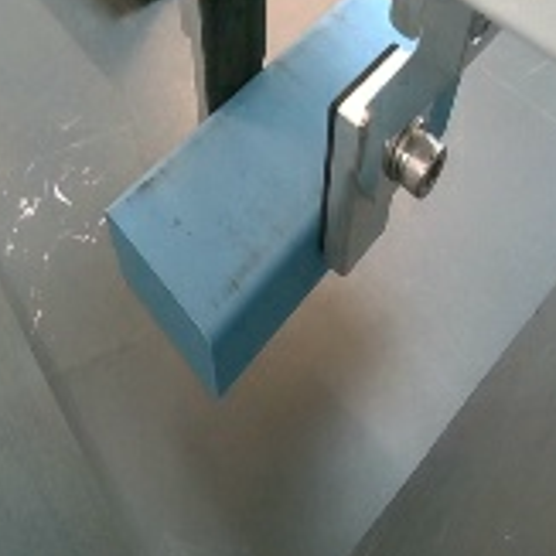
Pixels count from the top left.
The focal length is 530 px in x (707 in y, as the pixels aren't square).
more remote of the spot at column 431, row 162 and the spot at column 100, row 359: the spot at column 100, row 359
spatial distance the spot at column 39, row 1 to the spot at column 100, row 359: 0.205m
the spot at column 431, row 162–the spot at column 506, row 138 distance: 0.179m
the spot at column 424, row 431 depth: 0.194m
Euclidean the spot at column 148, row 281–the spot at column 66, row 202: 0.137m
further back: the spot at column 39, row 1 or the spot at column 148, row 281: the spot at column 39, row 1
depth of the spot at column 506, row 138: 0.267m
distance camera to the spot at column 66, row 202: 0.244m
